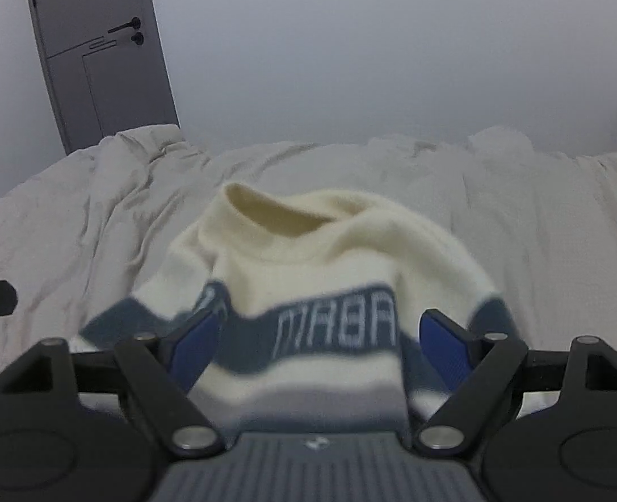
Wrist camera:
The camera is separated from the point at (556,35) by 92.0cm.
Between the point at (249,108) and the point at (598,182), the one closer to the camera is the point at (598,182).
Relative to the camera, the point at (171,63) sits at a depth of 150.8cm.
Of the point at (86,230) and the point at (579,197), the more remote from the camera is the point at (86,230).
